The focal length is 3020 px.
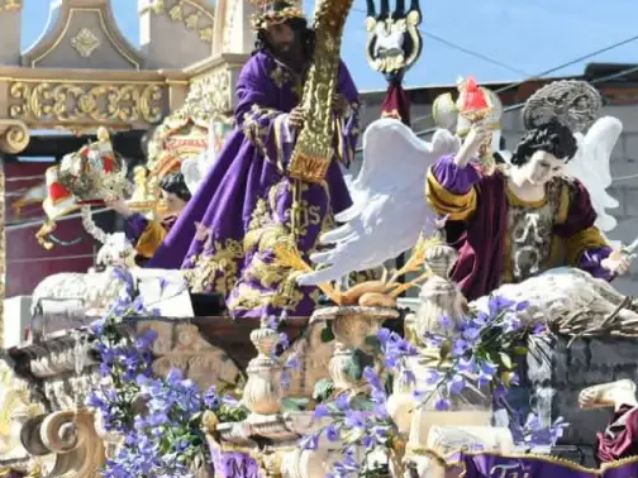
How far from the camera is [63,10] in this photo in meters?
23.5

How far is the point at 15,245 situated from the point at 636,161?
602 cm

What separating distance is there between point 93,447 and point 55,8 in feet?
29.2

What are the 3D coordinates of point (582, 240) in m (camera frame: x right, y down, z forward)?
(1.06, 0.01, 12.11)

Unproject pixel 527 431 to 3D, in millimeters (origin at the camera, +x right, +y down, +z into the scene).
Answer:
(737, 683, 10663)

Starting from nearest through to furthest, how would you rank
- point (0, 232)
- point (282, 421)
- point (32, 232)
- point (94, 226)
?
point (282, 421) → point (94, 226) → point (0, 232) → point (32, 232)

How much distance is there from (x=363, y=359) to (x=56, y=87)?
10.4 m

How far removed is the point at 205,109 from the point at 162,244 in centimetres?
478

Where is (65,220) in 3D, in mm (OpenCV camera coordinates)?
(-2151, -155, 25628)

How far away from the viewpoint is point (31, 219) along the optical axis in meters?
25.9

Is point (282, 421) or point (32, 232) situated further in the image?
point (32, 232)

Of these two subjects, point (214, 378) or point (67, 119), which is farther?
point (67, 119)

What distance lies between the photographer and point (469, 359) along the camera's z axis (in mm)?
10540

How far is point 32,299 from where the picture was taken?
16743 millimetres

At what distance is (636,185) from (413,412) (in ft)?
42.3

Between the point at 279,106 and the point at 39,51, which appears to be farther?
the point at 39,51

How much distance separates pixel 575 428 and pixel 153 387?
129 inches

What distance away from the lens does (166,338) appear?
1420 centimetres

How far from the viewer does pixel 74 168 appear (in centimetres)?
1800

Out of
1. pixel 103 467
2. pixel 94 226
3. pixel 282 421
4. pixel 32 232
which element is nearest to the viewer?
pixel 282 421

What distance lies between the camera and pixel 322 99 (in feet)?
48.8

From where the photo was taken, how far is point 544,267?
1201 cm

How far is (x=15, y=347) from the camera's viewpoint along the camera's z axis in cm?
1622
